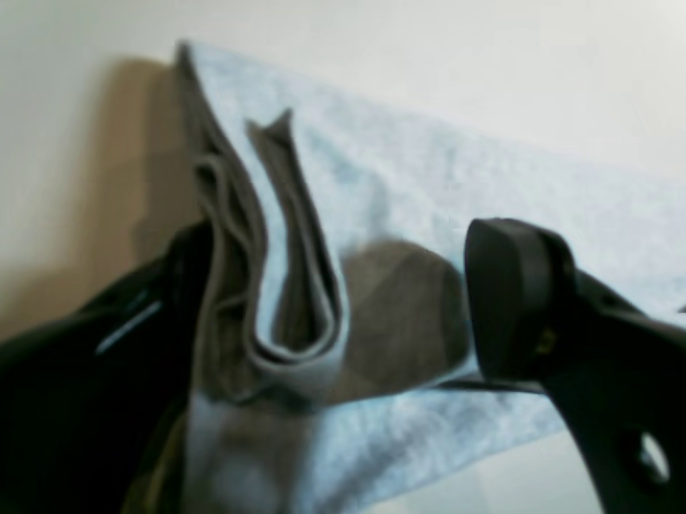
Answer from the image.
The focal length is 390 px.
So how far away from us is the point at column 564, row 458 in this picture, in inches? Leave out the unit.

5.2

Measure the point at column 679, row 104 to the point at column 527, row 63, straight line. Answer in inches. Leave out the unit.

6.4

Which one is less deep in the scene, the point at column 679, row 104 or the point at column 34, row 45?

point at column 34, row 45

the camera and the point at column 102, row 233 less than 8 inches apart? Yes or no?

yes

What's the depth of the point at column 36, row 35 in this frame, in inches? Leave out the unit.

4.5

Estimate the real-world distance between the point at column 564, row 458 and the point at column 102, row 233. Answer in inches. Leave out the unit.

6.5

How far into the scene is the point at column 574, row 126, counting from the camera, in inches? Leave out the unit.

8.3

